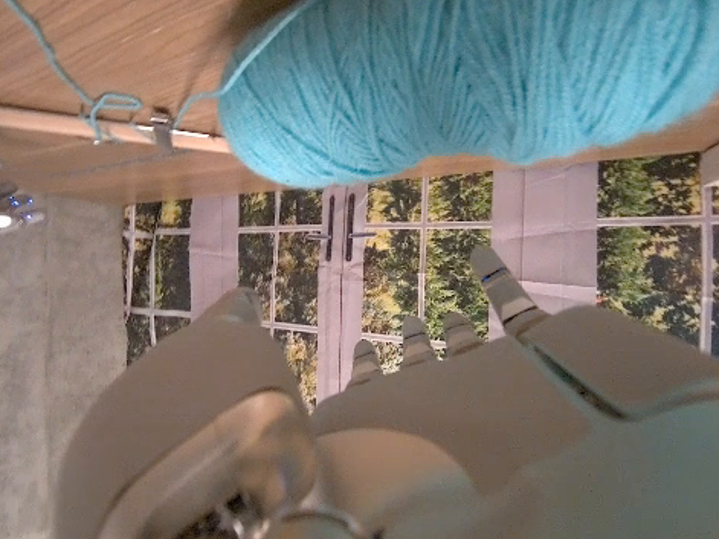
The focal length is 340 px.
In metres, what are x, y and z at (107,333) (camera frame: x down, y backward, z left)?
(0.166, -0.941, 0.703)

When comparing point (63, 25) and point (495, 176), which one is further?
point (495, 176)

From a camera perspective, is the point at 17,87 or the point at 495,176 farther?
the point at 495,176

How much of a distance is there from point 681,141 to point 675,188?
8.1 cm

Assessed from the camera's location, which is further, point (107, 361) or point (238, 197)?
point (107, 361)

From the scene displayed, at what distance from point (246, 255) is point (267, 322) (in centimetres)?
15.1

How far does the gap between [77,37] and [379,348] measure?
1.754 feet

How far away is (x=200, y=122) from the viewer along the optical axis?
0.413 metres

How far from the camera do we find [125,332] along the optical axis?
91.5 cm

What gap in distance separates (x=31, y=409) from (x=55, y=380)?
7.0cm

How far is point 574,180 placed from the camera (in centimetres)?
52.5

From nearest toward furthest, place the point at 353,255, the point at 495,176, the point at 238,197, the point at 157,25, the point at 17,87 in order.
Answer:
the point at 157,25
the point at 17,87
the point at 495,176
the point at 353,255
the point at 238,197

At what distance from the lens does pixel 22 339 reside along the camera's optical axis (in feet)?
2.591

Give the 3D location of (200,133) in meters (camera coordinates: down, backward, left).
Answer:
(-0.158, -0.438, 0.202)

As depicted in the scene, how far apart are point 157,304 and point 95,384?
0.928 feet

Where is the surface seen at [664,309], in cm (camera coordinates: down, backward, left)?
(5.2, -47.0, -42.7)

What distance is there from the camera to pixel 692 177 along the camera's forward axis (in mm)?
470

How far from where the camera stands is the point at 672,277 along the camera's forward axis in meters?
0.469

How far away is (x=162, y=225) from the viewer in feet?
2.907

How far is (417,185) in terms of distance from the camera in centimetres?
62.3

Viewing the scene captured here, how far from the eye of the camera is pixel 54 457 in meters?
0.827

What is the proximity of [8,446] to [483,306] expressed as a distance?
1.070m

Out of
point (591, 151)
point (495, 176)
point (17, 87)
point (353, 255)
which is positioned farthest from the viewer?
point (353, 255)
